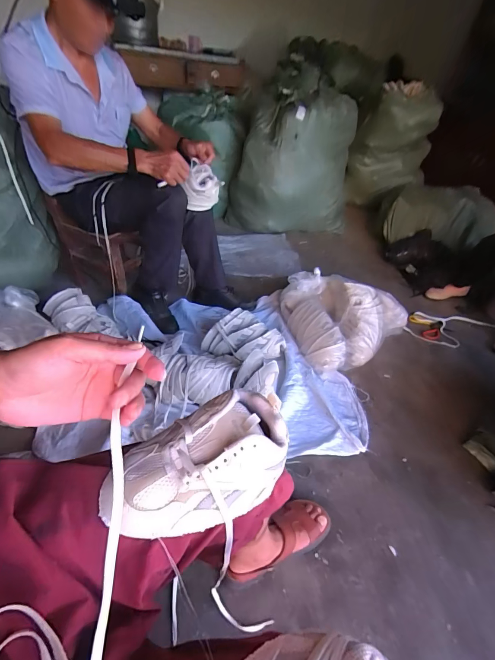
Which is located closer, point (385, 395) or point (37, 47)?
point (37, 47)

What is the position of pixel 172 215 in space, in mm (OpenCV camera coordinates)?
(-212, -323, 911)

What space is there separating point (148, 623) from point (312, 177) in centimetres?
162.4

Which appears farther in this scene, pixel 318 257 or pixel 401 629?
pixel 318 257

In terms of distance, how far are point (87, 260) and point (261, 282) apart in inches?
28.86

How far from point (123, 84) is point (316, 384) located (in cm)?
103.6

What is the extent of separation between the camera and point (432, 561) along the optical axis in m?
0.74

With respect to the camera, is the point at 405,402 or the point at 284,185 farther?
the point at 284,185

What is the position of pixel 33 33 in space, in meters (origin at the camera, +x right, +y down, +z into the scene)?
(-0.470, -0.652, 0.709)

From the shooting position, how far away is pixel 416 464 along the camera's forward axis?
916 millimetres

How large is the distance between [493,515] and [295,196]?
1.44m

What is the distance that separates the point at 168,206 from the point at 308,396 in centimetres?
71.2

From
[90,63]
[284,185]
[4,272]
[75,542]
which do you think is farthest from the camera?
[284,185]

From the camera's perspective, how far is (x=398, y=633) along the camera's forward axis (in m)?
0.65

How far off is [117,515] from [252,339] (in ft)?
2.59

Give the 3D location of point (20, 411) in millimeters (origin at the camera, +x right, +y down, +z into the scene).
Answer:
(-188, 67, 267)

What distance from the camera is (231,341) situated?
1.09 metres

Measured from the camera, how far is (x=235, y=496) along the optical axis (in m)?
0.35

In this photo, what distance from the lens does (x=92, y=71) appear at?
31.37 inches

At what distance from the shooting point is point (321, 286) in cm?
121.4

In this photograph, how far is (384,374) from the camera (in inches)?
45.14

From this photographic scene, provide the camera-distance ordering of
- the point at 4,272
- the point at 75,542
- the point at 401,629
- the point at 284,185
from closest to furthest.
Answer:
the point at 75,542, the point at 401,629, the point at 4,272, the point at 284,185

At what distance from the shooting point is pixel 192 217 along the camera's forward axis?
3.313 ft
